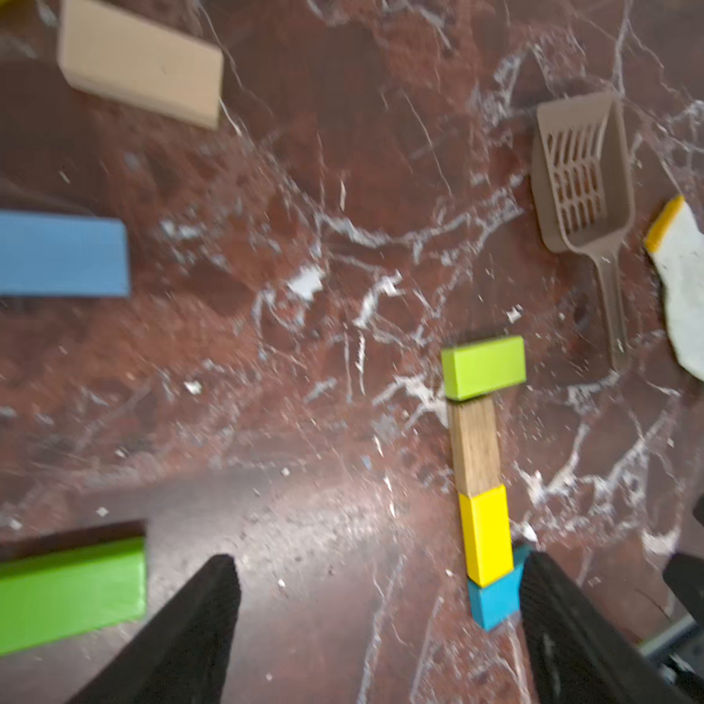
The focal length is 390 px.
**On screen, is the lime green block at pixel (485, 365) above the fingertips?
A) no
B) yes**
B

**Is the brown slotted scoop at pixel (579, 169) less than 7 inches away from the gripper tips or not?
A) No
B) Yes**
A

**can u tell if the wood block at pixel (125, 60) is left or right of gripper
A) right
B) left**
B

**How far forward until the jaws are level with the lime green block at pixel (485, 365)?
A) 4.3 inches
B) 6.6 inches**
B

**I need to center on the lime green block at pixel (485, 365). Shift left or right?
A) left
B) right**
B

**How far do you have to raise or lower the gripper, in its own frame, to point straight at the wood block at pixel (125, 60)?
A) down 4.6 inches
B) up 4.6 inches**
B

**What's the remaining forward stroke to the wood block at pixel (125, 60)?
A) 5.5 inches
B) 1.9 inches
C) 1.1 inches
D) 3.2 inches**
A

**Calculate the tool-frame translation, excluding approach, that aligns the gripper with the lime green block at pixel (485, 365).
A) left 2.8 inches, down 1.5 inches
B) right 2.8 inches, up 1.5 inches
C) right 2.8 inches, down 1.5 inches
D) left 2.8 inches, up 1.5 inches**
C

